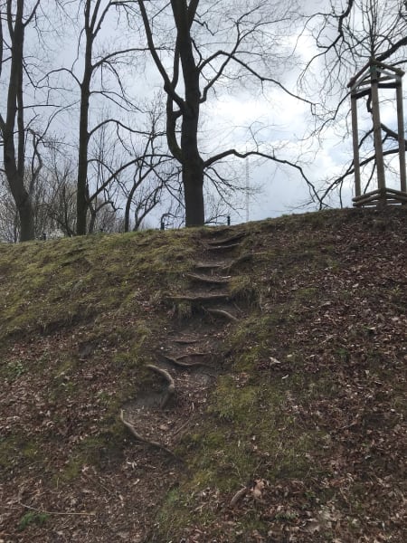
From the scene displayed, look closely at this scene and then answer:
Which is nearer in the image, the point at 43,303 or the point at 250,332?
the point at 250,332

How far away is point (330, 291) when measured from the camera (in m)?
5.34

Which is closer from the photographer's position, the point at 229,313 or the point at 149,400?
the point at 149,400

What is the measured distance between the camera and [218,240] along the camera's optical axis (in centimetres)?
784

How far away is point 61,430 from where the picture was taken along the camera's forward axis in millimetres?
4578

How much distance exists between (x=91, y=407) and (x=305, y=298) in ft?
9.40

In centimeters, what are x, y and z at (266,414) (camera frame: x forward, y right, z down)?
(396, 59, 134)

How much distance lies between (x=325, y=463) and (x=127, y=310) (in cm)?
368

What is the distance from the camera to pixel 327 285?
18.0ft

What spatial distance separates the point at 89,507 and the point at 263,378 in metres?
1.99

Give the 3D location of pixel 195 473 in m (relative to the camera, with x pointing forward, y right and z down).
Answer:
(3.67, -0.07, 1.75)

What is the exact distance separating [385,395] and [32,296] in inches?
239

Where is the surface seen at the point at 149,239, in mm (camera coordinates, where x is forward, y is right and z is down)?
(8234, -1043, -623)

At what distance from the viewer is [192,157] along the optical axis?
10.8m

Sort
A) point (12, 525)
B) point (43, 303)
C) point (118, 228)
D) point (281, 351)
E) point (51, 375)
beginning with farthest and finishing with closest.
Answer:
point (118, 228)
point (43, 303)
point (51, 375)
point (281, 351)
point (12, 525)

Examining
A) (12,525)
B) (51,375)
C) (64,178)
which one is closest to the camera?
(12,525)

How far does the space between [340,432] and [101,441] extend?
2329 mm

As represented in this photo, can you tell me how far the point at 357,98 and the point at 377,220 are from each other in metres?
2.08

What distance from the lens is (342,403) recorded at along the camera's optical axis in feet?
12.7

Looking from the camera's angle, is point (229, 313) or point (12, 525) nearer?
point (12, 525)

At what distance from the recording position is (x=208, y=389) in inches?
181

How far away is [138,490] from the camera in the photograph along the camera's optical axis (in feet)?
12.2

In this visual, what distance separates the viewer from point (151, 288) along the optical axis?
663 centimetres
